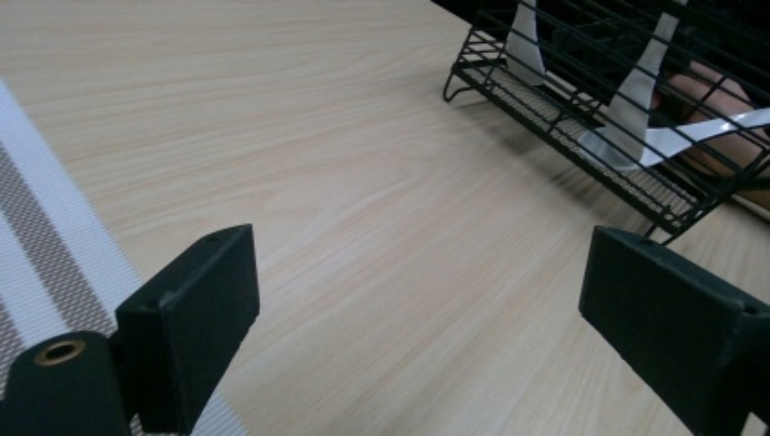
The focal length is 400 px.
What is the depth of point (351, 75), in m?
0.325
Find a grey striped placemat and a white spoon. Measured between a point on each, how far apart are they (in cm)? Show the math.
Grey striped placemat: at (68, 277), depth ~ 14.6 cm
White spoon: at (522, 49), depth ~ 30.8 cm
Gap across the image ~ 27.3 cm
Depth gap = 30.8 - 14.6 = 16.2 cm
Total distance = sqrt(gap across the image**2 + depth gap**2) = sqrt(27.3**2 + 16.2**2) = 31.7 cm
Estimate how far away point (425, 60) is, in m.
0.395
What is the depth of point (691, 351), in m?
0.067
